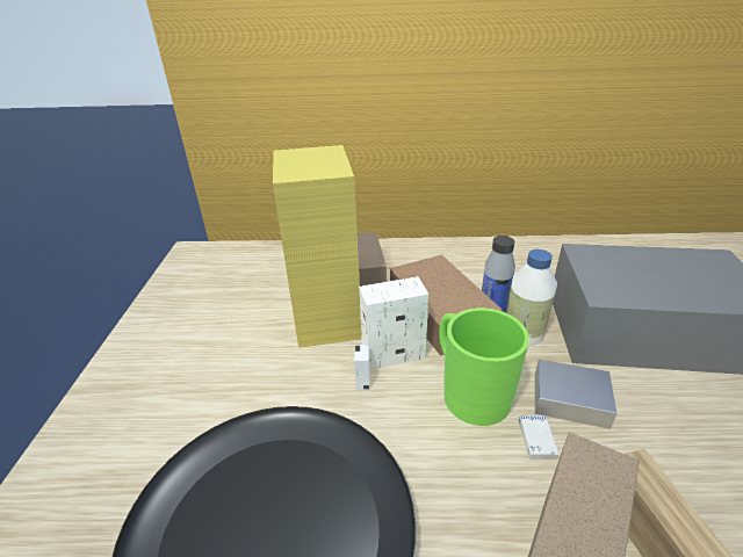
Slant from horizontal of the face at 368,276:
90°
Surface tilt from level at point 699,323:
90°
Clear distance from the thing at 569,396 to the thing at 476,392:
2.6 cm
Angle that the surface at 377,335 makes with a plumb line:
0°
